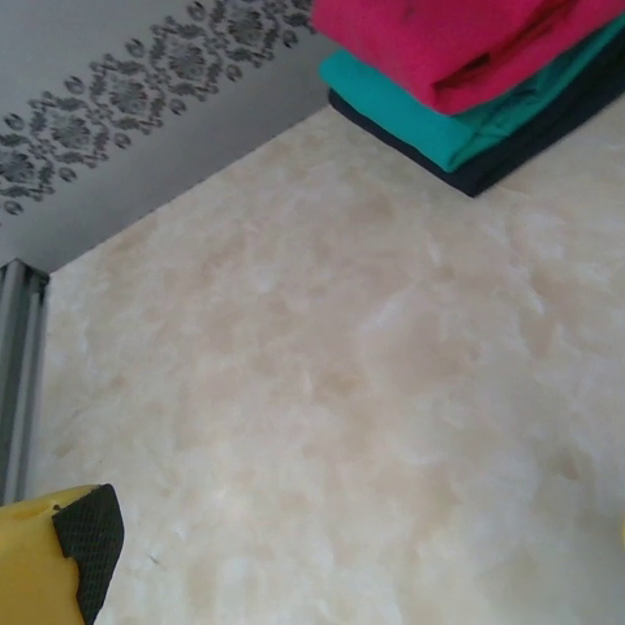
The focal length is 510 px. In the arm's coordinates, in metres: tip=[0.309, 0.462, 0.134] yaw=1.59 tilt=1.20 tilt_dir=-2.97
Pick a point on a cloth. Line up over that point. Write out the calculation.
Cloth: at (457, 52)
Going straight down, the gripper lands: below the picture
Gap right in the picture ~ 0.037 m
Gap up in the picture ~ 0.234 m
Picture right, in the arm's axes = (cos(yaw), sin(yaw)) = (cos(1.59), sin(1.59)) = (-0.019, 1.000)
Picture up, in the arm's axes = (-sin(yaw), cos(yaw)) = (-1.000, -0.019)
Move = gap right * picture right + gap up * picture up = 0.037 * (-0.019, 1.000) + 0.234 * (-1.000, -0.019) = (-0.235, 0.033) m
New position = tip + move = (0.309, 0.462) + (-0.235, 0.033) = (0.074, 0.495) m
Distance to move = sqrt((-0.235)**2 + 0.033**2) = 0.237 m
Lined up before the move (within 0.02 m)? 0.237 >= 0.02, so no
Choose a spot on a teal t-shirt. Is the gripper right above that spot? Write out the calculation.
Teal t-shirt: at (449, 139)
Going straight down, the gripper lands: below the picture
Gap right in the picture ~ 0.021 m
Gap up in the picture ~ 0.235 m
Picture right, in the arm's axes = (cos(yaw), sin(yaw)) = (cos(1.59), sin(1.59)) = (-0.019, 1.000)
Picture up, in the arm's axes = (-sin(yaw), cos(yaw)) = (-1.000, -0.019)
Move = gap right * picture right + gap up * picture up = 0.021 * (-0.019, 1.000) + 0.235 * (-1.000, -0.019) = (-0.235, 0.017) m
New position = tip + move = (0.309, 0.462) + (-0.235, 0.017) = (0.074, 0.479) m
Distance to move = sqrt((-0.235)**2 + 0.017**2) = 0.236 m
Lined up (within 0.02 m)? 0.236 >= 0.02, so no
